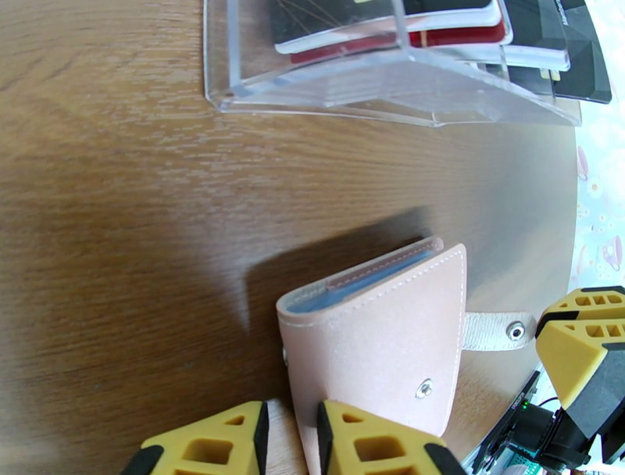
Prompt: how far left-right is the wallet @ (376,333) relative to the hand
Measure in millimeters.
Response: 20 millimeters to the right

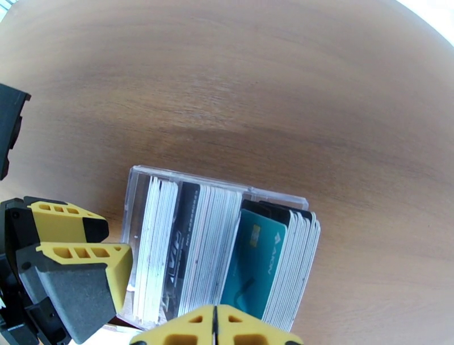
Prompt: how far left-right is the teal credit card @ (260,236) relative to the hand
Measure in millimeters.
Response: 15 millimeters to the right

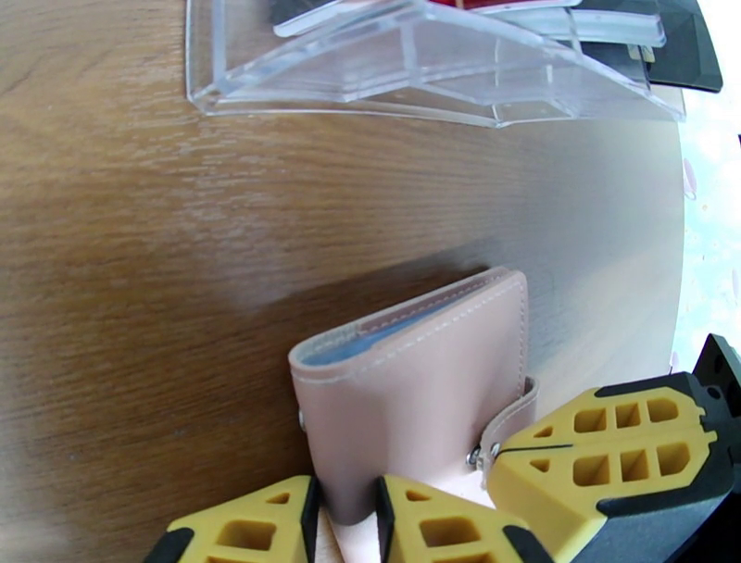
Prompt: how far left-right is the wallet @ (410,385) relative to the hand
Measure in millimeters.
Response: 10 millimeters to the right

